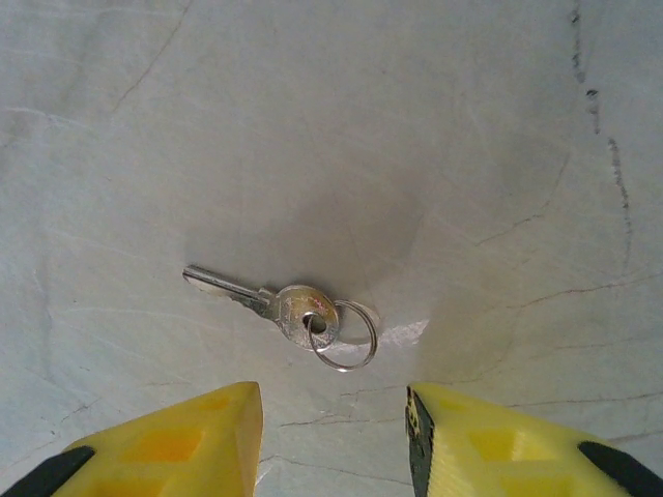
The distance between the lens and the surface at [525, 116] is 0.07 metres.
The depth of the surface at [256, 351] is 0.11 metres.
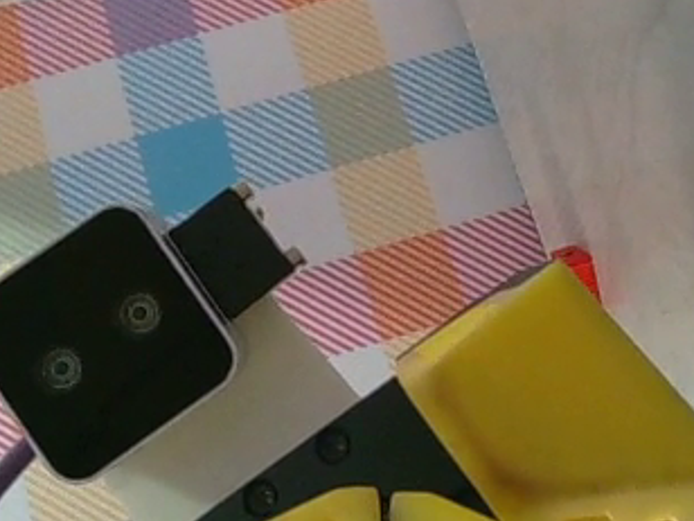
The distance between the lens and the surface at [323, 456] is 0.16 metres.
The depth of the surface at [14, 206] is 0.87 metres.
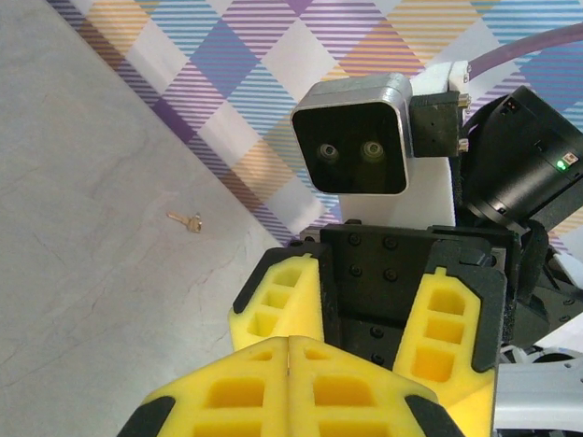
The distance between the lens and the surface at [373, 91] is 0.13 metres.
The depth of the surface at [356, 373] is 0.07 metres.
